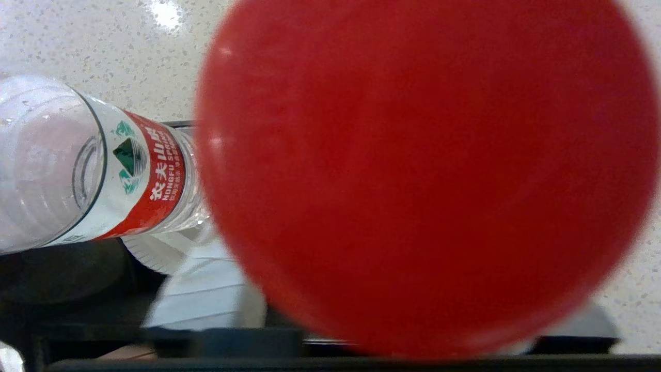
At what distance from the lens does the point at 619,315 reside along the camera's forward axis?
205mm

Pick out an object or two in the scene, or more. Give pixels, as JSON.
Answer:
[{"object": "red cap", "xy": [428, 171]}]
